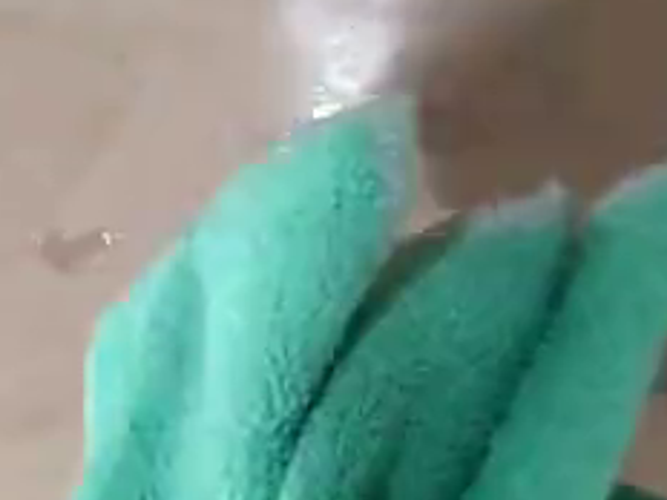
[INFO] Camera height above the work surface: 25.8 cm
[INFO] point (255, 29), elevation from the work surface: 0.0 cm
